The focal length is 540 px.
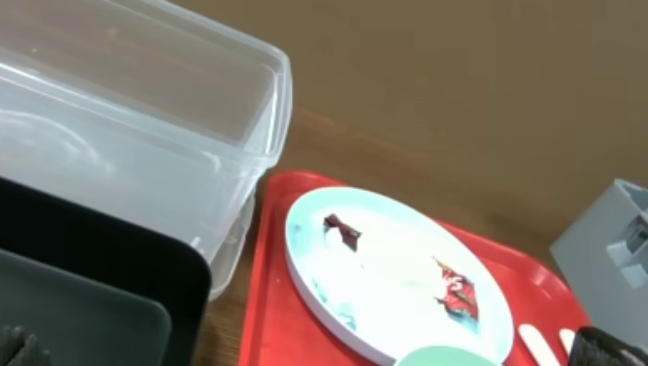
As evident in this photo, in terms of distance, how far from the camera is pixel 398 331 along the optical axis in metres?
0.36

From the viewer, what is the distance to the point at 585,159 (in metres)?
0.68

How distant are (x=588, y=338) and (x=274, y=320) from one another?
26.4cm

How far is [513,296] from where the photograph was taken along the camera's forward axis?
1.568 feet

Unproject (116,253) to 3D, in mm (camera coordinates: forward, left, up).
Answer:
(294, 114, -38)

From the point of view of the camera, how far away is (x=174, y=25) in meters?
0.41

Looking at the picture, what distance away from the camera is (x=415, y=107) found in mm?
629

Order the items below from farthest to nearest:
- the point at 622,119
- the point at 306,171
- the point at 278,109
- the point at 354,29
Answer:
the point at 622,119 → the point at 354,29 → the point at 306,171 → the point at 278,109

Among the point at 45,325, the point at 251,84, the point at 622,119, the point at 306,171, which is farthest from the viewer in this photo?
the point at 622,119

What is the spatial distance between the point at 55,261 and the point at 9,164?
0.196ft

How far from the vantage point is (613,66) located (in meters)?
0.61

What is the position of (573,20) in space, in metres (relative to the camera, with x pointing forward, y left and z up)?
(0.584, -0.269, 0.175)

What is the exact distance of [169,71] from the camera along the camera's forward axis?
429 millimetres

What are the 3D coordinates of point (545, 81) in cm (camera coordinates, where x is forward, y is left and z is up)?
(61.9, -25.1, 11.6)

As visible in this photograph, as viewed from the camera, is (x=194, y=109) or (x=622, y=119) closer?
(x=194, y=109)

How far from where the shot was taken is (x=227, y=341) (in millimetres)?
311

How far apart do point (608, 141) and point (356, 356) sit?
0.48m

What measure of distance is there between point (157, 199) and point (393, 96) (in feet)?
1.22

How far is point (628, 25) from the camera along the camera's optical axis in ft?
1.94

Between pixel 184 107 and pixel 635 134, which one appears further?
pixel 635 134

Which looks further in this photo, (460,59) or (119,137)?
(460,59)

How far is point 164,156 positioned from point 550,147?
53.0cm

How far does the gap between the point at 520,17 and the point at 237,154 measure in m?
0.43
